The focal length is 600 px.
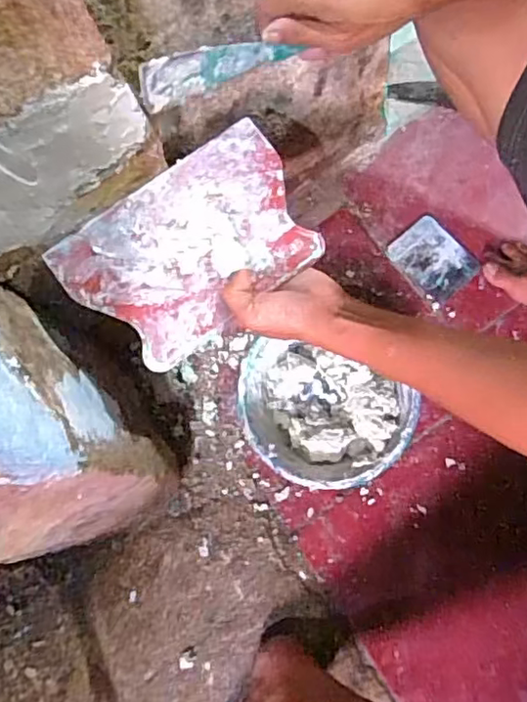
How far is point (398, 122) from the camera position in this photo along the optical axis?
2.645 ft

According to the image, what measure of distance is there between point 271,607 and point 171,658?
12.2 cm

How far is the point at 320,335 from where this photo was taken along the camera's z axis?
470 mm

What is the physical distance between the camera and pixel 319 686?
0.576 meters

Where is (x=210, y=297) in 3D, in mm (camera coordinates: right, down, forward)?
(-40, -47, 512)

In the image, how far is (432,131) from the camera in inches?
31.65

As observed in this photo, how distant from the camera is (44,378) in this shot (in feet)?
1.605

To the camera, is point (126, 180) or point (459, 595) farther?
point (459, 595)

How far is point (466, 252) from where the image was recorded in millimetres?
742

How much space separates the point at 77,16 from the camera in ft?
1.179

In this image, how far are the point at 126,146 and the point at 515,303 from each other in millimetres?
487

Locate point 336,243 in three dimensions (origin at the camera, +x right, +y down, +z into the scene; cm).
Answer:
(10.0, -14.3, 77.3)

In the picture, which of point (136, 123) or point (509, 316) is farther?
point (509, 316)

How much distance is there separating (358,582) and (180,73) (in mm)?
543

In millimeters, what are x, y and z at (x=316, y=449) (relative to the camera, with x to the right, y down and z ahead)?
(65, 108, 687)

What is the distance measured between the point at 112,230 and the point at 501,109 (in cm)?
35.4

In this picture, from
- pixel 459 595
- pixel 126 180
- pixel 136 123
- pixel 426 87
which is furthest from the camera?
pixel 426 87

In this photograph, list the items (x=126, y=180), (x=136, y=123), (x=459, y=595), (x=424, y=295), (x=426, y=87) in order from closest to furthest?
(x=136, y=123) < (x=126, y=180) < (x=459, y=595) < (x=424, y=295) < (x=426, y=87)

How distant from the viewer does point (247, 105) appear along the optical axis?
59.6 cm

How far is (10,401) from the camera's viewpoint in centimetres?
39.9

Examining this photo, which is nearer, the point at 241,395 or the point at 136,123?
the point at 136,123

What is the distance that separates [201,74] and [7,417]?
282mm

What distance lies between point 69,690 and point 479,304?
2.148 feet
